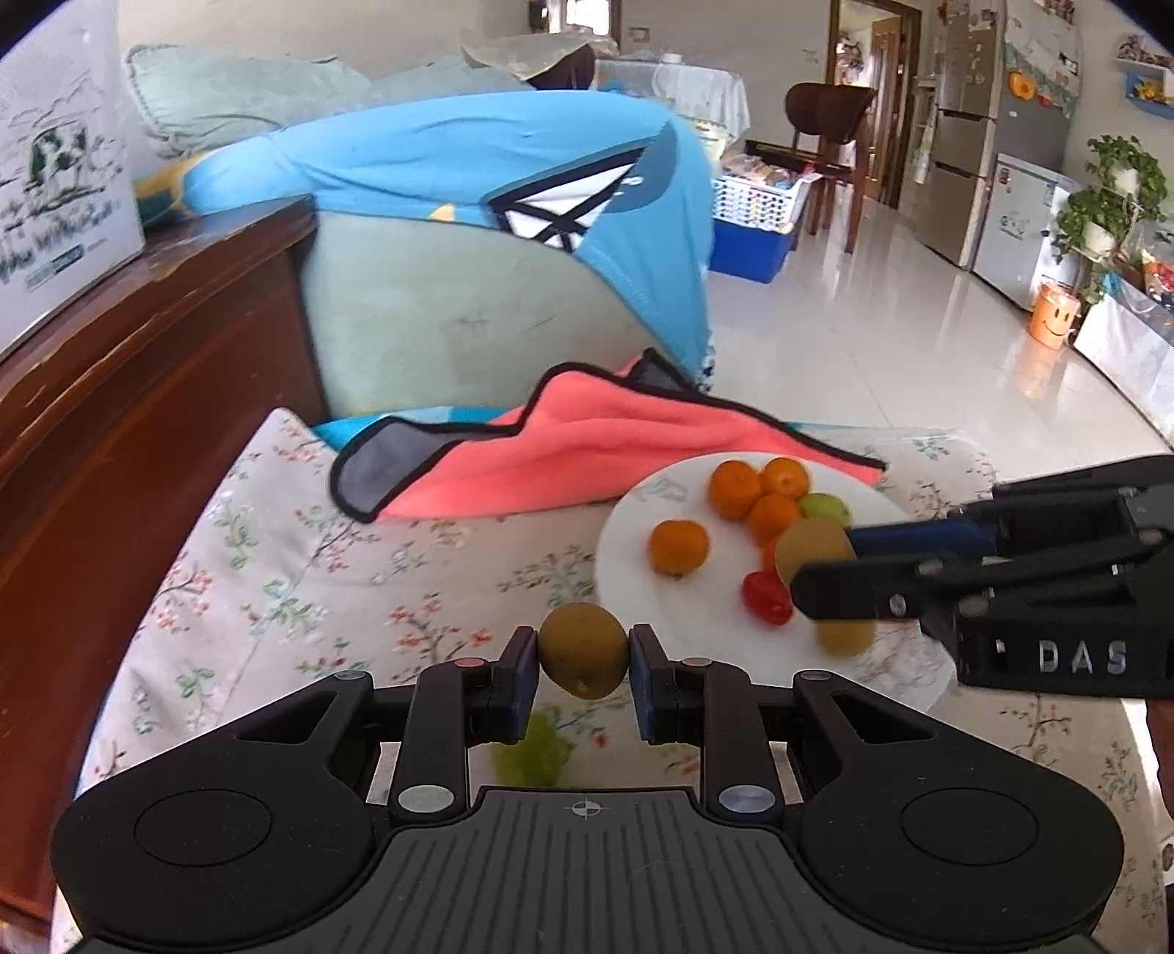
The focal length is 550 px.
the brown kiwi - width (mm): 27
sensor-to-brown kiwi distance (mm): 138
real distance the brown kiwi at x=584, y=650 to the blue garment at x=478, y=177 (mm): 320
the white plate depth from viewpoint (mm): 299
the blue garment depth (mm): 313
